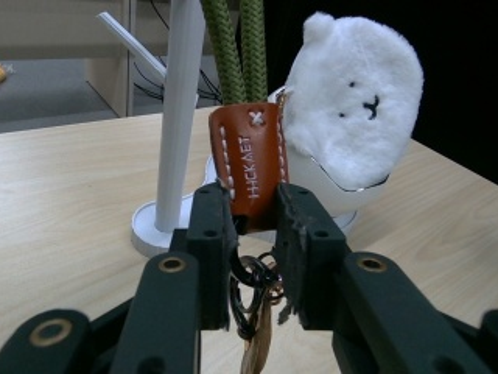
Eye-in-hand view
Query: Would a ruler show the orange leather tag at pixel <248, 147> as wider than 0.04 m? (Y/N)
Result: N.
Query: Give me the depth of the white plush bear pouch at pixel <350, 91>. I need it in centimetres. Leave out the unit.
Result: 28.2
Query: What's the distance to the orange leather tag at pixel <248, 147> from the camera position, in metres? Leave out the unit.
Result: 0.090
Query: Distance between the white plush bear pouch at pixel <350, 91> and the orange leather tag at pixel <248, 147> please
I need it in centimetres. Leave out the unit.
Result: 22.7
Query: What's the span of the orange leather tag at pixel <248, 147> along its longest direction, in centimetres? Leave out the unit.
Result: 3.4
